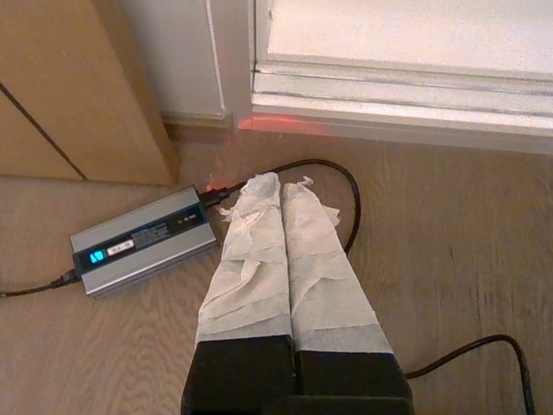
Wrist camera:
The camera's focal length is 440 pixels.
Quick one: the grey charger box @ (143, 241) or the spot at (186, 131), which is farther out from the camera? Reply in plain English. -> From the camera's viewpoint, the farther of the spot at (186, 131) and the grey charger box @ (143, 241) is the spot at (186, 131).
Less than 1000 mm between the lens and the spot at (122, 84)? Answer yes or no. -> Yes.
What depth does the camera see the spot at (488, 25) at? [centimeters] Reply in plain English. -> The camera is separated from the spot at (488, 25) by 82.5 cm.
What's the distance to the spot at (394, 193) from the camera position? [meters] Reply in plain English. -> The camera is separated from the spot at (394, 193) by 0.794 m.
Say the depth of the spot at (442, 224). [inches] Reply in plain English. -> In camera coordinates, the spot at (442, 224) has a depth of 30.6 in.
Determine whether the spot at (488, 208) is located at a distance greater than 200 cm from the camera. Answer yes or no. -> No.
